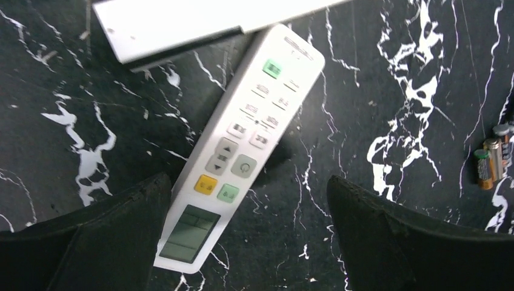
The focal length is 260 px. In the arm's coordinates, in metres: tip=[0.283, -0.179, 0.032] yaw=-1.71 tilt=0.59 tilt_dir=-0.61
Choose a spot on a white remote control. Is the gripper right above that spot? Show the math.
White remote control: pixel (282, 63)
Going straight down, the gripper lands at: (248, 179)
Error right in the picture ≈ 0.016 m
Error up in the picture ≈ 0.063 m
Picture right, in the arm's axes = (cos(yaw), sin(yaw)) = (cos(-1.71), sin(-1.71)) = (-0.139, -0.990)
Picture up, in the arm's axes = (-sin(yaw), cos(yaw)) = (0.990, -0.139)
Move = error right × picture right + error up × picture up = 0.016 × (-0.139, -0.990) + 0.063 × (0.990, -0.139) = (0.060, -0.025) m
Target = tip + move = (0.283, -0.179) + (0.060, -0.025) = (0.343, -0.204) m
Distance to move = √(0.060² + (-0.025)²) = 0.065 m
Lined up (within 0.02 m)? 0.065 ≥ 0.02, so no
